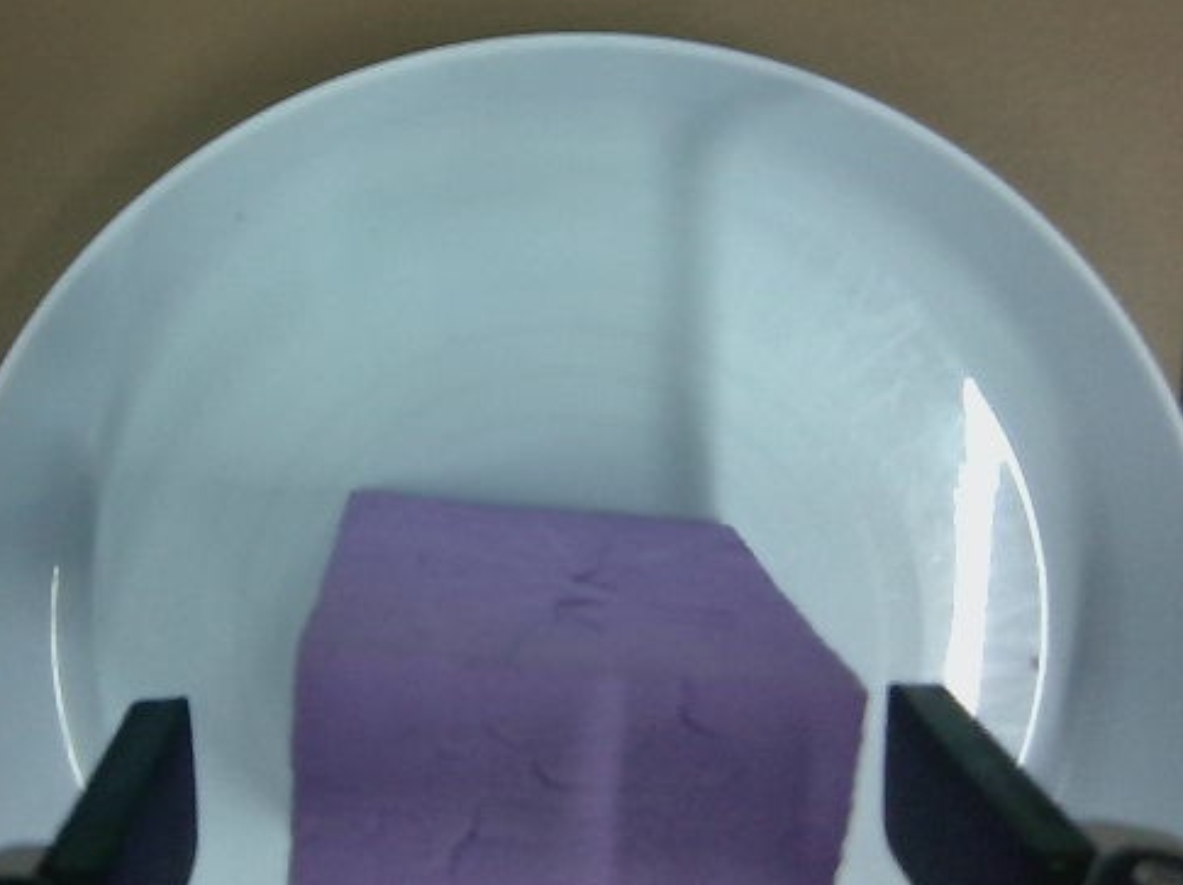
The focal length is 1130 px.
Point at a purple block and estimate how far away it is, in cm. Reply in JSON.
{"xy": [574, 698], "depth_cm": 12.3}
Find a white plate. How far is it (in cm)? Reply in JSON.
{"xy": [467, 286], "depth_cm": 17.4}
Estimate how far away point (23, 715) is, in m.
0.18
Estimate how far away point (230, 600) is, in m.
0.18
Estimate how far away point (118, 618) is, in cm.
18.0
